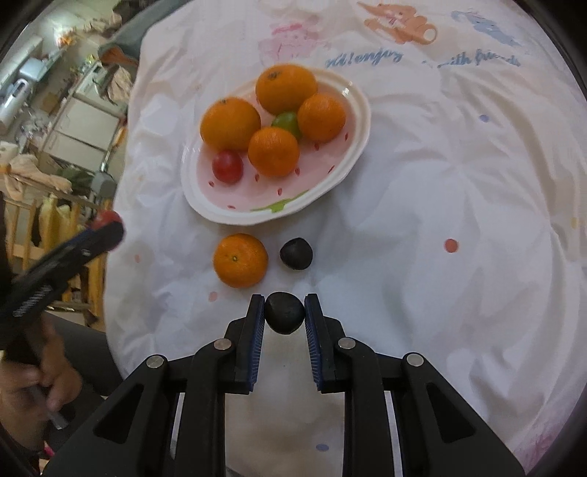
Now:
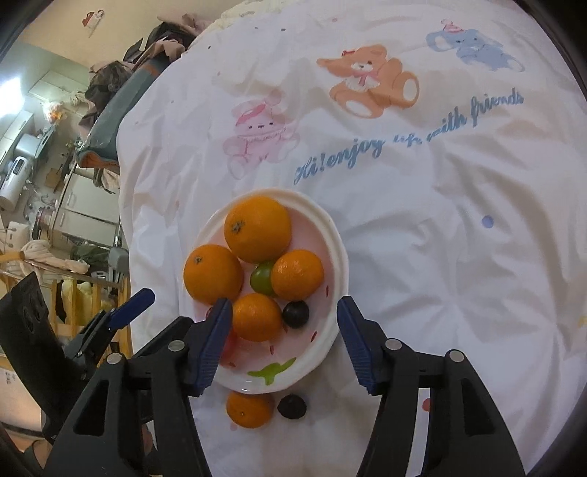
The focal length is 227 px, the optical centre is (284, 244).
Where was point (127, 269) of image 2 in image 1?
[109, 195]
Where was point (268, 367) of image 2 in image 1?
[275, 203]
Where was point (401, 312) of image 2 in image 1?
[415, 157]
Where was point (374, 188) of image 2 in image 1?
[393, 77]
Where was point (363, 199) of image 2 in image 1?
[383, 82]
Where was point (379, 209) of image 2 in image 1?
[396, 89]
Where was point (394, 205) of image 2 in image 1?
[409, 89]
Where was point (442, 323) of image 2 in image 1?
[451, 174]
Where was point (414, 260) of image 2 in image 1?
[424, 124]
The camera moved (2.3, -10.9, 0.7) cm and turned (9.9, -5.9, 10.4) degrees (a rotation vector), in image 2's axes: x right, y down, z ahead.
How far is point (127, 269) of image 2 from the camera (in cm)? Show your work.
Match in image 1: (109, 195)
Lens distortion: too large to triangulate
Depth ≈ 157.4 cm
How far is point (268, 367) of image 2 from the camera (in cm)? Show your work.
Match in image 1: (275, 203)
Lens distortion: too large to triangulate
Depth ≈ 17.7 cm
